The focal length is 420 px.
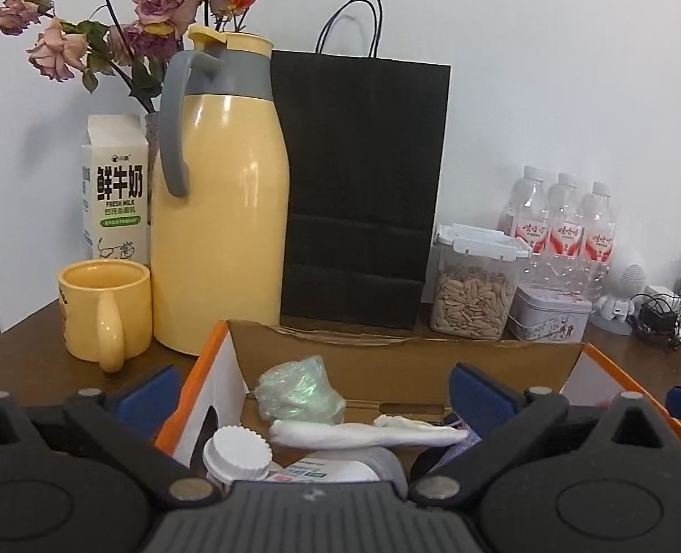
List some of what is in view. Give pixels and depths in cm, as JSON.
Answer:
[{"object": "white cloth", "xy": [364, 433], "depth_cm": 22.4}, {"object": "thermos", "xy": [220, 224], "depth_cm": 36.3}]

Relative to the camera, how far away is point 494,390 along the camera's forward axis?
0.112 metres

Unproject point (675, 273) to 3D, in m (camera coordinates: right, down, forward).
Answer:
(0.646, 0.002, 0.623)

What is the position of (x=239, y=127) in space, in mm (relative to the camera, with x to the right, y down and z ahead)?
(-90, -133, 353)

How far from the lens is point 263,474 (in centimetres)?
22.1

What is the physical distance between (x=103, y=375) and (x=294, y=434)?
0.713 feet

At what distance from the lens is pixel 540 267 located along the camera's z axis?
0.570m

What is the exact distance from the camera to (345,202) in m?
0.501

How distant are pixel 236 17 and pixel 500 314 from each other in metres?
0.470

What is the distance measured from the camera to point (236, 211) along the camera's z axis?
1.199 feet

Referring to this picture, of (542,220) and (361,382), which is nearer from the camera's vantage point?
(361,382)

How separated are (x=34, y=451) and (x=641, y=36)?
2.821ft

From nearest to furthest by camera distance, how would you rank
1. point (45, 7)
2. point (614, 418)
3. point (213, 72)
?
point (614, 418)
point (213, 72)
point (45, 7)

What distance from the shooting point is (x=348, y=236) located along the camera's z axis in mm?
509

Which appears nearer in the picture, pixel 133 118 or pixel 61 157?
pixel 133 118

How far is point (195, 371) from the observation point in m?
0.242

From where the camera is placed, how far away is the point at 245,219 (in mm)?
374

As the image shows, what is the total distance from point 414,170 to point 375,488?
0.455 metres
